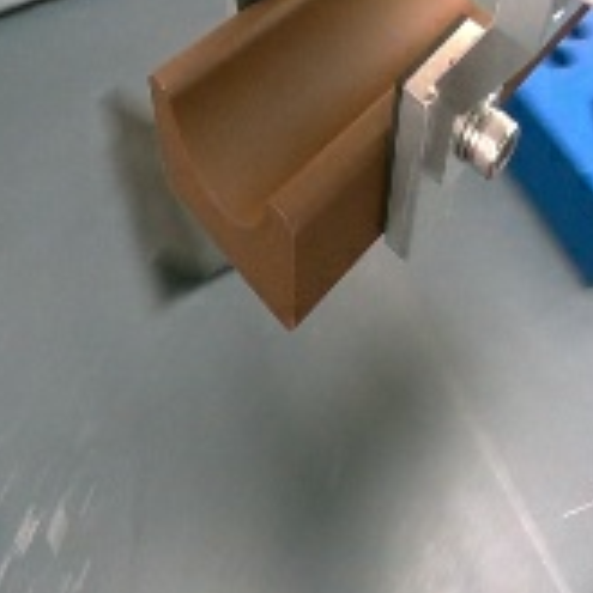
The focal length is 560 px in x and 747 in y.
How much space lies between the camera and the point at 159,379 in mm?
320

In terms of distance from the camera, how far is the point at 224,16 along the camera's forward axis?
47.1 cm

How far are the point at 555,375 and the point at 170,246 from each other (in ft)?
0.727

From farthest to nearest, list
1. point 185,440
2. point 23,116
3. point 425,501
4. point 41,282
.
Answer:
point 23,116
point 41,282
point 185,440
point 425,501

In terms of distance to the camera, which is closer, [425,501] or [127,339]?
[425,501]

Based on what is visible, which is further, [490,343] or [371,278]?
[371,278]

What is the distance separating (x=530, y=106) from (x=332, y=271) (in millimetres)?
261

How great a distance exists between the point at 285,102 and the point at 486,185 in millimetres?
271

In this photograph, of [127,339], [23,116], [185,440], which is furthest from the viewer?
[23,116]

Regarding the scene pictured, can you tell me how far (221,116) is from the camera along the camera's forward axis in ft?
0.421

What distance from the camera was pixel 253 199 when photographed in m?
0.123

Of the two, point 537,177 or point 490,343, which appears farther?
point 537,177

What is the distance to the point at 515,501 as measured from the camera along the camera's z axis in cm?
27.7

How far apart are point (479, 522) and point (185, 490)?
5.75 inches

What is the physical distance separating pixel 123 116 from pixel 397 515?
254mm

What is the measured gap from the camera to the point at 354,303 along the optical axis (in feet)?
1.097

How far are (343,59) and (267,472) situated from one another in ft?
0.633

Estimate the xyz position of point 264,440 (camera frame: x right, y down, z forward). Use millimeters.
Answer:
(-17, 56, 300)

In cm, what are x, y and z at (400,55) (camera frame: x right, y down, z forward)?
(2.6, -4.6, 13.8)

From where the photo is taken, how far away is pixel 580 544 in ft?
0.872

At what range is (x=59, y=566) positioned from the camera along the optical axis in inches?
10.94

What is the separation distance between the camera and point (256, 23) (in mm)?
134

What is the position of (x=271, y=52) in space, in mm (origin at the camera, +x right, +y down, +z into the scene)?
(-6, -45, 134)
